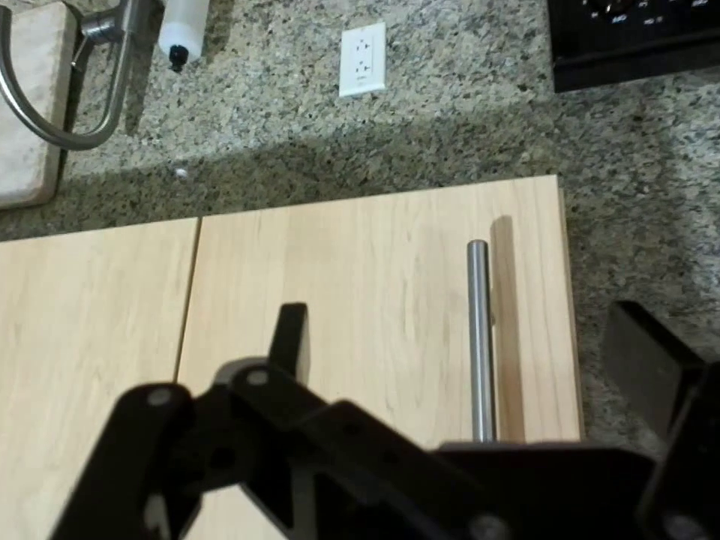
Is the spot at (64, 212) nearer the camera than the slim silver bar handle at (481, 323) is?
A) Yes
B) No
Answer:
B)
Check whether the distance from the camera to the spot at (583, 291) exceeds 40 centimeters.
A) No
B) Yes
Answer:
B)
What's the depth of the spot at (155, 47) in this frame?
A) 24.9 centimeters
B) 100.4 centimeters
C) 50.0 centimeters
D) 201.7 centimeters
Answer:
B)
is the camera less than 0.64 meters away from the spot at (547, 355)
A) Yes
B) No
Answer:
A)
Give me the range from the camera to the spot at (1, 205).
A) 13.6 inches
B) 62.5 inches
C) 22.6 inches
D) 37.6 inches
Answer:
D)
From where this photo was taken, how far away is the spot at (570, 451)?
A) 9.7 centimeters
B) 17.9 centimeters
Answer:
A)
